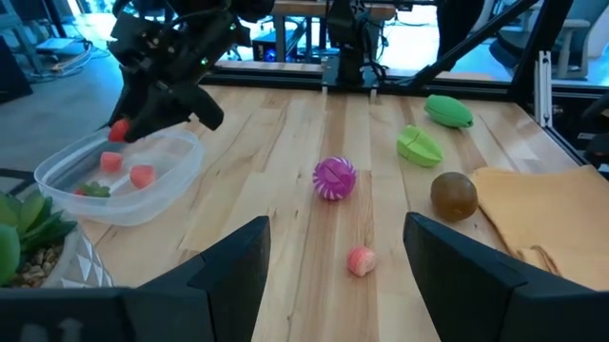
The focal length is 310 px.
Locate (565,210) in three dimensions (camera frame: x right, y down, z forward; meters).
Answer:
(0.315, 0.044, 0.372)

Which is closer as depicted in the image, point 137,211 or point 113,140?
point 137,211

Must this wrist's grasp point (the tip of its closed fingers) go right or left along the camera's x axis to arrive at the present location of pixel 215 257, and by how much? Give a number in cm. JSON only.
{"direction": "left", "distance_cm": 3.2}

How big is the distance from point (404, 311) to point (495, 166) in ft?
0.893

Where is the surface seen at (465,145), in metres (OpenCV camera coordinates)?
(0.264, -0.048, 0.512)

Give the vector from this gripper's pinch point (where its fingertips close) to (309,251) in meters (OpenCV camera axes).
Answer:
(-0.008, 0.065, 0.225)

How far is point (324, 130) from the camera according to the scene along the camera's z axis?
0.552 metres

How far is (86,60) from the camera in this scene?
3670mm

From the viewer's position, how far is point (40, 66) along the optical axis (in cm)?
335.9

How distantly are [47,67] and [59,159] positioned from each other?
414.2 centimetres

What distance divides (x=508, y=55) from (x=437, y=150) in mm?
3112

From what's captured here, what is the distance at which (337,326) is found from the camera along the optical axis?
0.269 metres

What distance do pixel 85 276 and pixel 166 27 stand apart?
0.902ft

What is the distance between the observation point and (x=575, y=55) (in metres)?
2.904

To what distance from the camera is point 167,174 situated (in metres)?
0.357

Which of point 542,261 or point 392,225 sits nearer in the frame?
point 542,261

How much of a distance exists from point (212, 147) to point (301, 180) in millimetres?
172

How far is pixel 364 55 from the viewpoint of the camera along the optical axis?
64.5 cm

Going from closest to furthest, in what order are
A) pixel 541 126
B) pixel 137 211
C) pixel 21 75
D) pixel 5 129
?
pixel 137 211 < pixel 541 126 < pixel 5 129 < pixel 21 75

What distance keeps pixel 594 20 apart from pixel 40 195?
12.664 feet

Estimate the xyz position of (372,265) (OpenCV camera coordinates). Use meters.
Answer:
(0.064, 0.090, 0.305)

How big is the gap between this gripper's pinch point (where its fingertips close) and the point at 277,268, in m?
0.225

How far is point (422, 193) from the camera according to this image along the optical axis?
41.3 cm

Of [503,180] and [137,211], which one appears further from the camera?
[503,180]

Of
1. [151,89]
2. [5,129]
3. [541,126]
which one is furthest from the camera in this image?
[5,129]

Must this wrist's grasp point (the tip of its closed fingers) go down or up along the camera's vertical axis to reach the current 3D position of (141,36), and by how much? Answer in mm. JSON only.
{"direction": "up", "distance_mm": 164}

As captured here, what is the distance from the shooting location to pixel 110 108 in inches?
104.98
